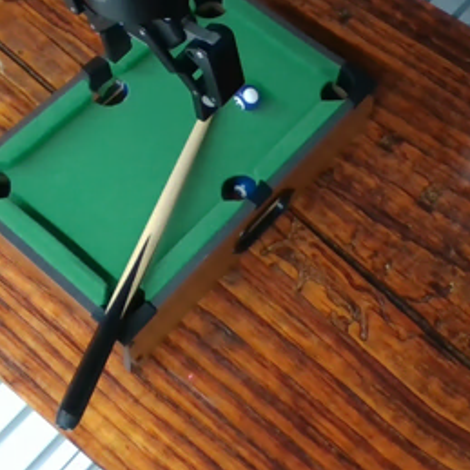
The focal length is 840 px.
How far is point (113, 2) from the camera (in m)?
0.518
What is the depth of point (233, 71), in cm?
57.8
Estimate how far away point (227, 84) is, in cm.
58.2
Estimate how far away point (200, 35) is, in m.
0.544
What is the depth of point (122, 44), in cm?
65.5
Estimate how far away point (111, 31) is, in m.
0.634
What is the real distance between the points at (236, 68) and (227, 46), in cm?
2.4
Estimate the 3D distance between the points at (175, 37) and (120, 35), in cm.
11.0
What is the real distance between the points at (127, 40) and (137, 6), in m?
0.143
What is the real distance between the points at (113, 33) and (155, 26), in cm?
9.2
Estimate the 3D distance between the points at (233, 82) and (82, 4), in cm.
13.4
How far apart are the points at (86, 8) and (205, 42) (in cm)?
13.6
